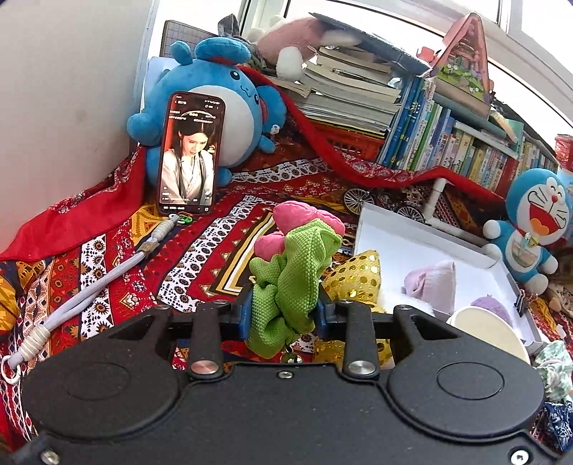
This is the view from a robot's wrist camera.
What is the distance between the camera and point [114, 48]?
9.2 inches
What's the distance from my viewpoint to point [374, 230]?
16.7 inches
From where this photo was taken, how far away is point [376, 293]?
7.5 inches
